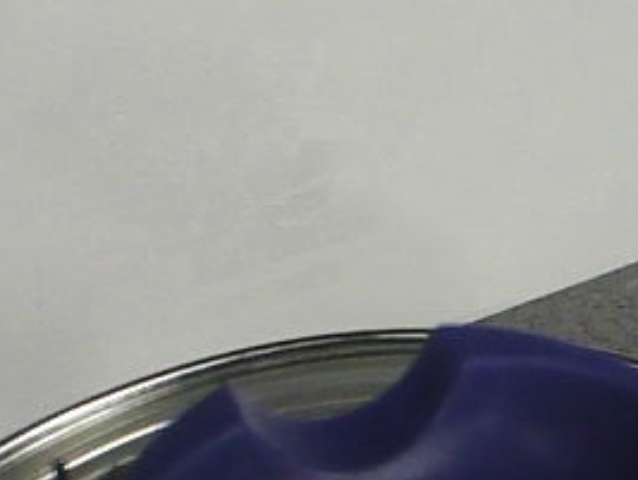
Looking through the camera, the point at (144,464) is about 9.2 centimetres away.
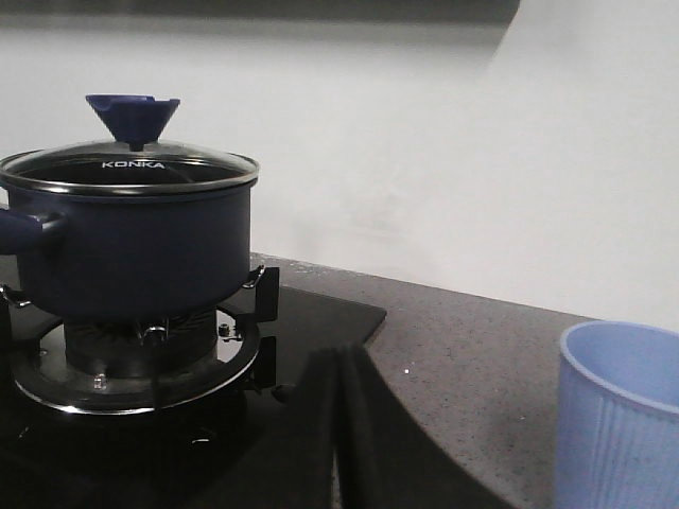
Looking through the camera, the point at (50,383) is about 35.5 centimetres away.
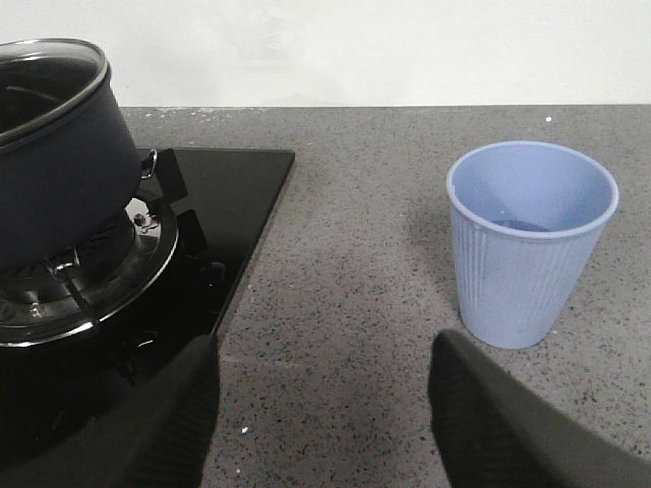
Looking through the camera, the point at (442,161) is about 47.2 centimetres away.
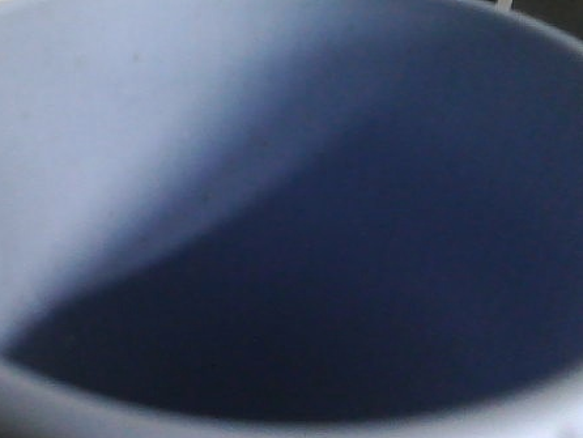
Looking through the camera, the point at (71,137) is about 10.0 centimetres away.
